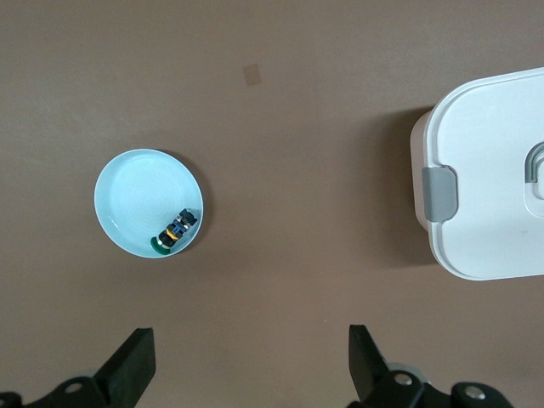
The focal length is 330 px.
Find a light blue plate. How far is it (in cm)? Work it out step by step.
Location: (144, 187)
Endpoints: (94, 204), (202, 204)
Size in the image = 202 − 94 = 108 px
Physical size ≈ 18.7 cm
Distance = focal length × physical size / size in the image = 330 × 18.7 / 108 = 57.1 cm
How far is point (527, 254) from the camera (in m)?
0.390
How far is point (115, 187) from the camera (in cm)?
56.2
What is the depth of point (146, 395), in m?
0.653
